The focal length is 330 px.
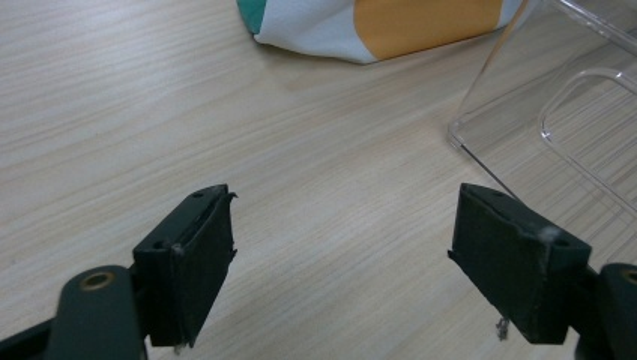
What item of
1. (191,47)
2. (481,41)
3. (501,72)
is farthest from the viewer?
(481,41)

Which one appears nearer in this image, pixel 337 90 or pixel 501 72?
pixel 501 72

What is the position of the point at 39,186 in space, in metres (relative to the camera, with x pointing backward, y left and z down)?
(-0.137, 0.118, 0.003)

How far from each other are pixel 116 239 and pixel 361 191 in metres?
0.104

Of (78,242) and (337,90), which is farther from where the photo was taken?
(337,90)

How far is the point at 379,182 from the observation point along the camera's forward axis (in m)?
0.155

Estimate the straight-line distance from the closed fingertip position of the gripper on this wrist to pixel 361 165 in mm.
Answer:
49

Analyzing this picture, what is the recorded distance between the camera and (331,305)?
123 millimetres

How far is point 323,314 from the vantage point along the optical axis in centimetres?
12.1

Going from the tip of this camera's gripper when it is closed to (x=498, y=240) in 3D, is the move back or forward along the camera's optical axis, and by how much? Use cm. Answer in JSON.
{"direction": "back", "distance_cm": 3.7}

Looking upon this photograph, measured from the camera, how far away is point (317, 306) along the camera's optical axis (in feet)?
0.400

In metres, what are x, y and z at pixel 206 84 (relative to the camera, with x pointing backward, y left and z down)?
(-0.180, 0.062, -0.053)

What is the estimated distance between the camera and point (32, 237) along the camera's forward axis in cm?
12.5

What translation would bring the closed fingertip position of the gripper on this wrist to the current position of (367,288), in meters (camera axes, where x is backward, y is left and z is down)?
(-0.014, -0.009, 0.035)

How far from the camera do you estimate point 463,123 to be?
0.179m

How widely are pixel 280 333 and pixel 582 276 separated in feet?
0.298

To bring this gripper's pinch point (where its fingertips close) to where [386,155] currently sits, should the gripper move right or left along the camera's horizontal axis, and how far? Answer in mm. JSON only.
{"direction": "right", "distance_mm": 25}

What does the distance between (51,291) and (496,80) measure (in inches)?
8.08

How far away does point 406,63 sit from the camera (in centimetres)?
20.6

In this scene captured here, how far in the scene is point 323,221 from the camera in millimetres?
141

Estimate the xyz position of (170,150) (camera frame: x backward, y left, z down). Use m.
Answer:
(-0.154, 0.070, -0.014)

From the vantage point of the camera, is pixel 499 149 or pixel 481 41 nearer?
pixel 499 149

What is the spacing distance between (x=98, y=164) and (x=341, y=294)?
0.121 metres

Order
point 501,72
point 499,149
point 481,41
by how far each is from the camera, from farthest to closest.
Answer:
point 481,41, point 499,149, point 501,72

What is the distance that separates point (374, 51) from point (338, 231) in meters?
0.118

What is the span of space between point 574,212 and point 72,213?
224 millimetres

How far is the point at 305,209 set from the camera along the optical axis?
144mm
